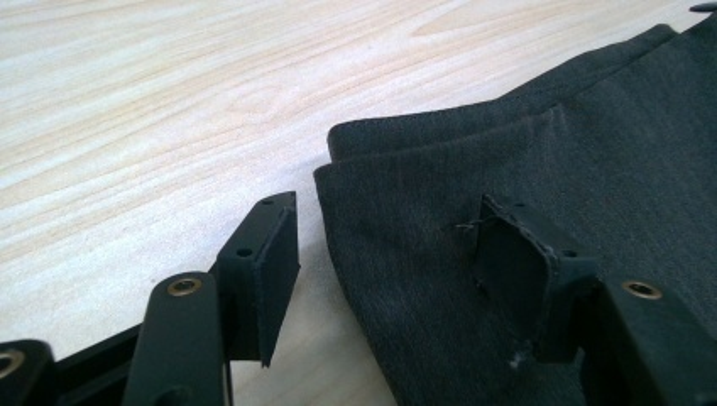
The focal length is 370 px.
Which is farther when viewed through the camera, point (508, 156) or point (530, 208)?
point (508, 156)

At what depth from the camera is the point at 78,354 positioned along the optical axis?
0.061 meters

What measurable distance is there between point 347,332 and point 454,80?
10.8cm

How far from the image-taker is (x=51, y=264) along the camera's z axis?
4.29 inches

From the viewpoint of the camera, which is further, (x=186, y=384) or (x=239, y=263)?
(x=239, y=263)

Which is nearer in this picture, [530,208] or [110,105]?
[530,208]

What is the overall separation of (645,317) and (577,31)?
0.160m

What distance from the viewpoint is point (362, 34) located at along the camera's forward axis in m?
0.159

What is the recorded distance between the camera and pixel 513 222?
8.2 cm

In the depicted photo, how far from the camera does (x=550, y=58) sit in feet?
0.532

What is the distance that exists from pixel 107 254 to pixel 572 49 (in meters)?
0.201

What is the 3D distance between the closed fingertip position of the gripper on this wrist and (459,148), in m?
0.033

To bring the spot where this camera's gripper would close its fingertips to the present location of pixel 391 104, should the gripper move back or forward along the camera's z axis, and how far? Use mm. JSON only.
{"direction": "forward", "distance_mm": 31}

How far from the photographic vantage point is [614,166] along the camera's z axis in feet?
0.419

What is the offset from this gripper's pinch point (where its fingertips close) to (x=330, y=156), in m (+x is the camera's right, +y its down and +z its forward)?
(-0.019, -0.023, 0.006)

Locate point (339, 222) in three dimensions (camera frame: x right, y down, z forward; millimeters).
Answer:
(-5, 5, 98)

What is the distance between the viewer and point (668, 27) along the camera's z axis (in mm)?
168

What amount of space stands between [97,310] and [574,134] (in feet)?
0.546

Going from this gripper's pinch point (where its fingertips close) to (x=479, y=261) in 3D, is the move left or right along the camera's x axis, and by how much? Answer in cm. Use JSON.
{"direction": "right", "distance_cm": 2.1}

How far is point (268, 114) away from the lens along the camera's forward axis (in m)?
0.137

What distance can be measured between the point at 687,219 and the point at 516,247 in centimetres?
8.4

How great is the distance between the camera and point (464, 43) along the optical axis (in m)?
0.162

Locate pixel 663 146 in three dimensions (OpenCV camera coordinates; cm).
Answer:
(11.4, -2.1, 13.6)

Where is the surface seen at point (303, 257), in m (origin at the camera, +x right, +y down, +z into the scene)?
(-0.016, 0.015, 0.104)

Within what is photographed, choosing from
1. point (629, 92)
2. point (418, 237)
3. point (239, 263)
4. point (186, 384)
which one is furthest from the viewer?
point (629, 92)

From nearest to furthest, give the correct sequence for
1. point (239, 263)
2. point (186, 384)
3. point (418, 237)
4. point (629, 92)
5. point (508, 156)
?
1. point (186, 384)
2. point (239, 263)
3. point (418, 237)
4. point (508, 156)
5. point (629, 92)

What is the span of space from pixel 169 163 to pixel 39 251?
0.148 ft
